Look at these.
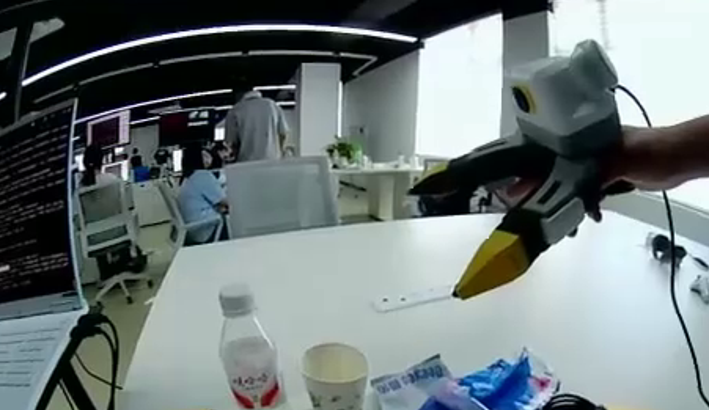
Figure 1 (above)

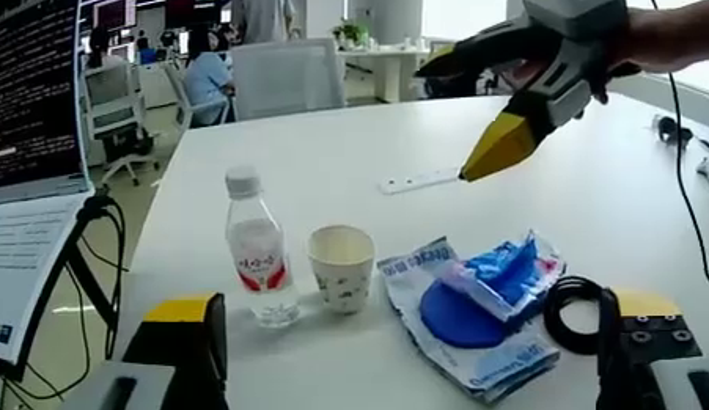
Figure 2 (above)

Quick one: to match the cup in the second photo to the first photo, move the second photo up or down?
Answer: Down.
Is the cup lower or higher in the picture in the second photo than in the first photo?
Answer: Higher.
